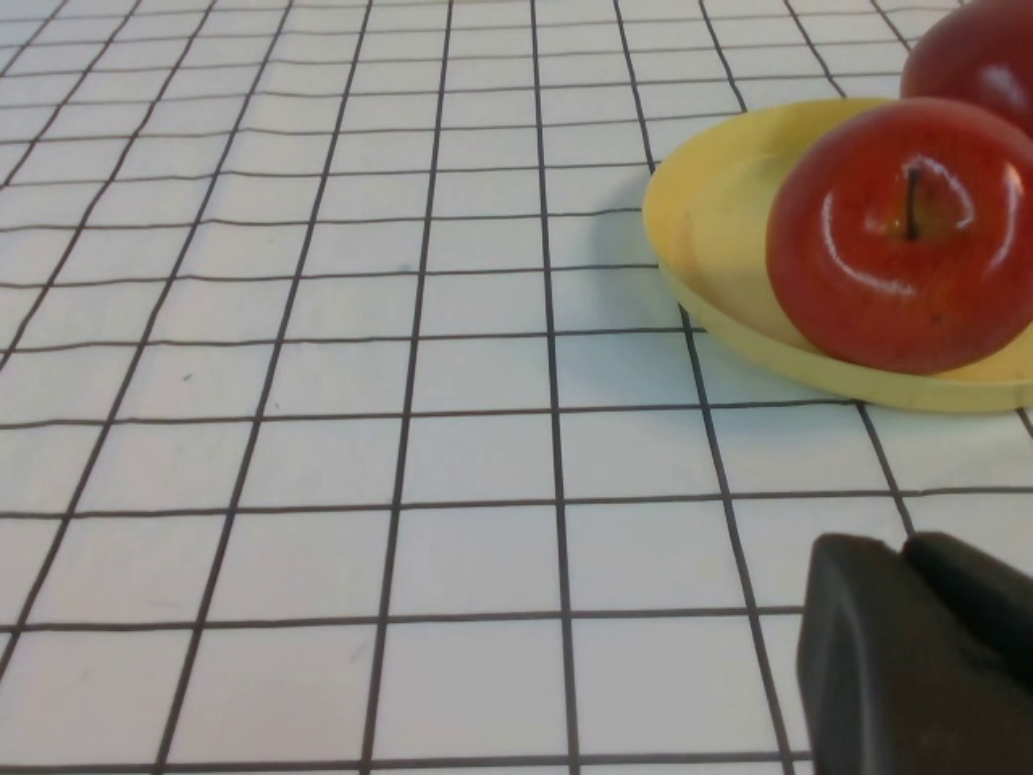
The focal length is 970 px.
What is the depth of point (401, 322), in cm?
34.4
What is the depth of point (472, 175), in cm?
41.7
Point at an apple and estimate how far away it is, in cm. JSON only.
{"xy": [898, 238], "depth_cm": 26.6}
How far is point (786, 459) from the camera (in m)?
0.285
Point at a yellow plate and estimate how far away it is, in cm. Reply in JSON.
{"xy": [712, 192], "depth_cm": 39.3}
